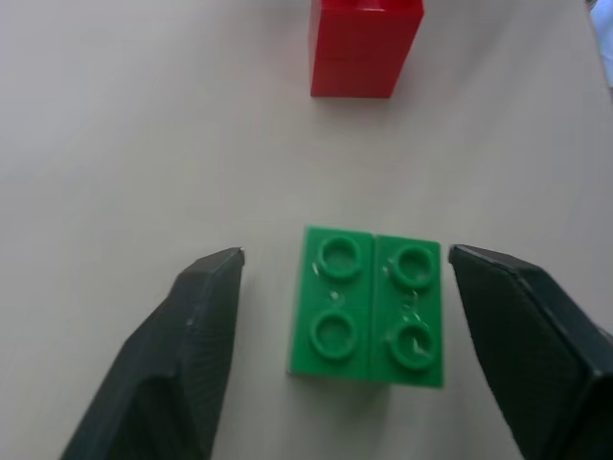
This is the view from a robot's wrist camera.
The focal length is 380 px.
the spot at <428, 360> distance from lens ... 78 millimetres
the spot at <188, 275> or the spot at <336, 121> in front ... the spot at <188, 275>
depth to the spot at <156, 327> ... 64 millimetres
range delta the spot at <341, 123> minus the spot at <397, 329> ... 50 millimetres
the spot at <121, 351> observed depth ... 63 millimetres
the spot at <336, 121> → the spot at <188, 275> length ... 78 millimetres
